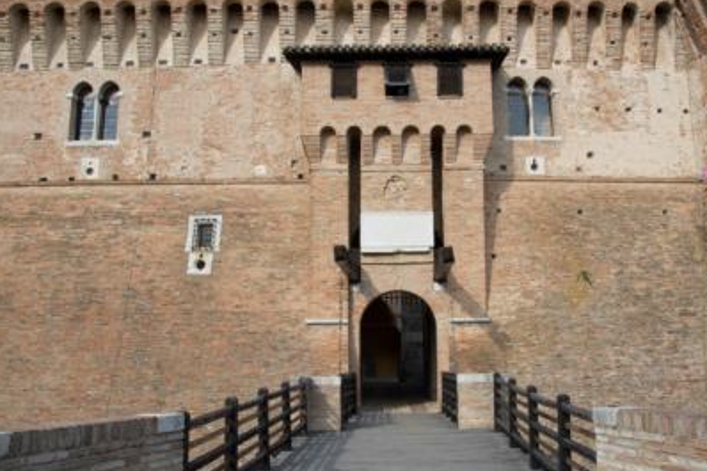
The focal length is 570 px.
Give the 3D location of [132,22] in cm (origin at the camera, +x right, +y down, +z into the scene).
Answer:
(-655, -634, 1857)

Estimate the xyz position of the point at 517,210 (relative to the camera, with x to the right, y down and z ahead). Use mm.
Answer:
(4695, -682, 15944)

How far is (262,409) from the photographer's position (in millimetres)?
8184

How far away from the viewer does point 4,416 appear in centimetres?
1516

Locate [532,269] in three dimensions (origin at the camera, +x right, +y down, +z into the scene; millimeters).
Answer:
(4932, 942, 15285)

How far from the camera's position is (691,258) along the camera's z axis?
15.3 metres

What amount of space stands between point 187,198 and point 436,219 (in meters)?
7.15

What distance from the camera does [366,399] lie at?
18.1 metres

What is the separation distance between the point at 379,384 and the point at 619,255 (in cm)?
1216

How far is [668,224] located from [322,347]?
10396 mm

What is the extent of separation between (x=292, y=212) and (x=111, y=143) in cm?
586

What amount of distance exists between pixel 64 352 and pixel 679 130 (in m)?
18.3

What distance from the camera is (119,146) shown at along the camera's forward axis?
58.2 ft

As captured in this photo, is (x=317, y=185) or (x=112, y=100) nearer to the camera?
(x=317, y=185)

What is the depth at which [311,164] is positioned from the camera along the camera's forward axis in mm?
15571

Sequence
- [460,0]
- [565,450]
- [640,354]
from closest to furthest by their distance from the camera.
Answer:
[565,450] < [640,354] < [460,0]

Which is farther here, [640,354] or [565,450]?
[640,354]

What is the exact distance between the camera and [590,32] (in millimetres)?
17286

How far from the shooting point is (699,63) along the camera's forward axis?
1625 centimetres

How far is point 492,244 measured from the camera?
15.6m

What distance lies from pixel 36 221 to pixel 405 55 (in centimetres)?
1138

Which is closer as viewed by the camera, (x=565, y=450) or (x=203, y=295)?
(x=565, y=450)

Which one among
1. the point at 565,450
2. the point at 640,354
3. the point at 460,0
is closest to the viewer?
the point at 565,450
